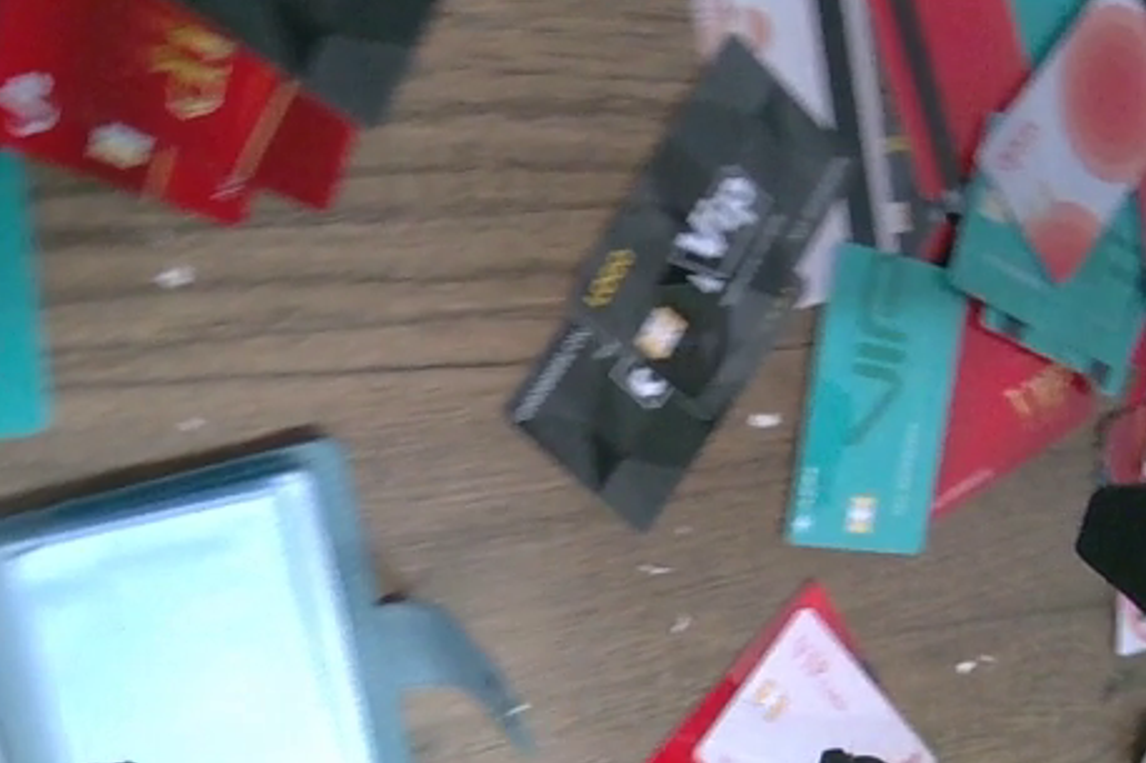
Q: Is the teal-green card at (884, 363) closer to the right or left edge of the photo?
A: right
Q: If the white card at (806, 701) slid sideways at a constant speed, which way, left or right, would get it out of the photo later?
A: left
Q: Suppose the gripper picks items starting from the bottom of the frame and working up. Which of the white card at (806, 701) or the teal-green card at (884, 363) does it pick first?
A: the white card
Q: Trimming one side off the image so that the white card at (806, 701) stays in, which side goes, the left or right?
A: left
